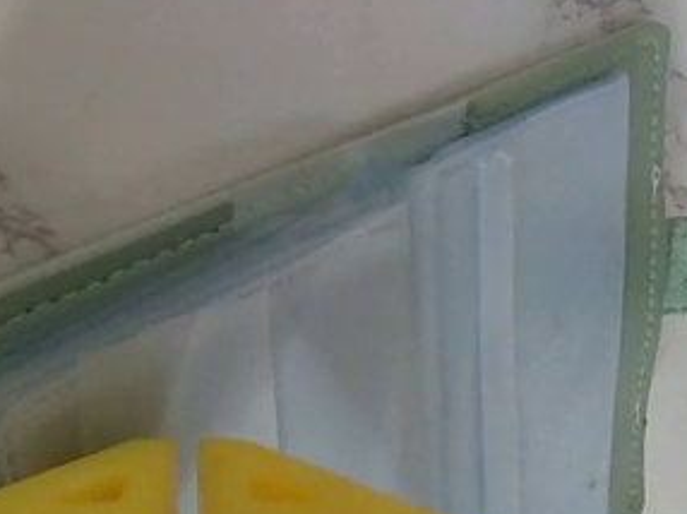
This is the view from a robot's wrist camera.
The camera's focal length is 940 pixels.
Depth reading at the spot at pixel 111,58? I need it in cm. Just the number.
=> 9.0
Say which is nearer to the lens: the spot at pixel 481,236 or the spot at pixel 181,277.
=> spot at pixel 181,277
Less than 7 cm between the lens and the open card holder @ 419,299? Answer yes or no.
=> no
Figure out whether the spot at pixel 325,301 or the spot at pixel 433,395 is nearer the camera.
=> spot at pixel 325,301
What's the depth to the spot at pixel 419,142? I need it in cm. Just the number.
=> 13.1
